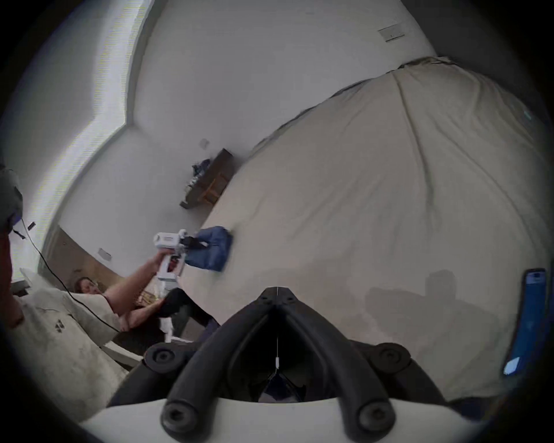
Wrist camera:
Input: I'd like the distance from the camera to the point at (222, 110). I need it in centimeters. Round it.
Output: Its depth is about 135 cm.
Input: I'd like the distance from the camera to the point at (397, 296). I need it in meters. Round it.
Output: That's 0.18 m.
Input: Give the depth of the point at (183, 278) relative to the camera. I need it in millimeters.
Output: The point at (183, 278) sits about 889 mm away.
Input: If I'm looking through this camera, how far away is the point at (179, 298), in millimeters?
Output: I'd say 923 mm.
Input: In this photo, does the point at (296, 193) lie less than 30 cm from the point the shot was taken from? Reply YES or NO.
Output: NO
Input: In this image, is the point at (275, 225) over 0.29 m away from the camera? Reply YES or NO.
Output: YES
